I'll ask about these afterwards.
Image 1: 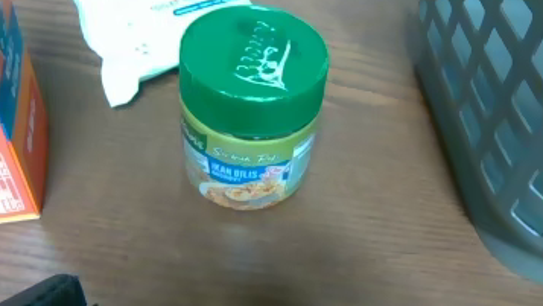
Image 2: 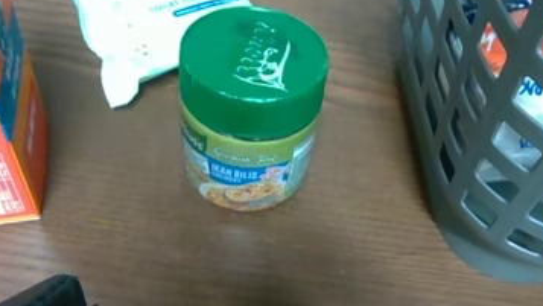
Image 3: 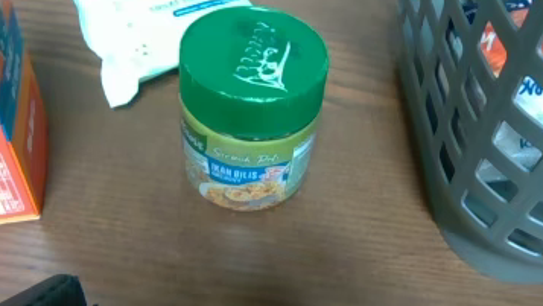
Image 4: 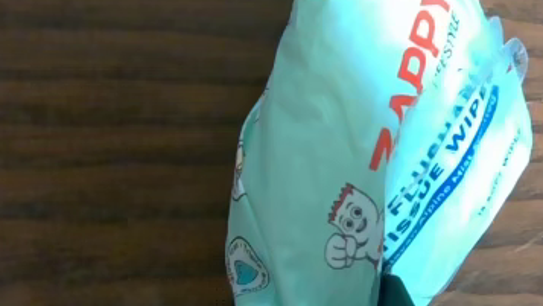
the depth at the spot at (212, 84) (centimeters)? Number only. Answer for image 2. 20.1
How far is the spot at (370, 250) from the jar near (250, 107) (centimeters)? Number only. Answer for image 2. 10.4
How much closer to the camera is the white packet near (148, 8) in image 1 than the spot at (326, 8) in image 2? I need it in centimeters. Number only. 8.8
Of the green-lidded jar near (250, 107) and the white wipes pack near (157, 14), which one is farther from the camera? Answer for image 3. white wipes pack
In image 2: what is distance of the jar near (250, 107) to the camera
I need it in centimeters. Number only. 20.0
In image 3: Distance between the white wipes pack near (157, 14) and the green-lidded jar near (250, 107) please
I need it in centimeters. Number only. 13.3
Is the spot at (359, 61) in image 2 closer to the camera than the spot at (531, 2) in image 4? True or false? False.
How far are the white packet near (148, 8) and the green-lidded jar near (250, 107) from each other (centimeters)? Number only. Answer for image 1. 13.8
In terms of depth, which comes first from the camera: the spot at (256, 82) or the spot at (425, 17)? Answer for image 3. spot at (256, 82)
